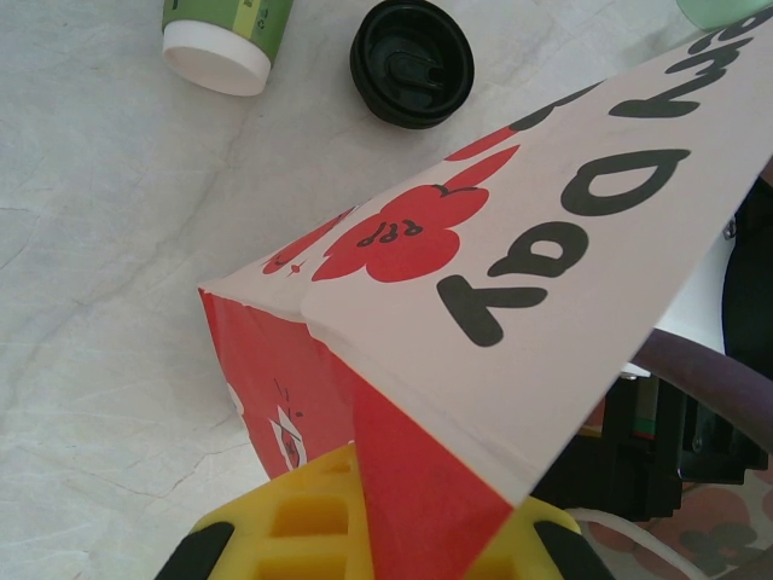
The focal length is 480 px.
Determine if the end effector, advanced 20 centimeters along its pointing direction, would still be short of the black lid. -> Yes
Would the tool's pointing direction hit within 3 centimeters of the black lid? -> No
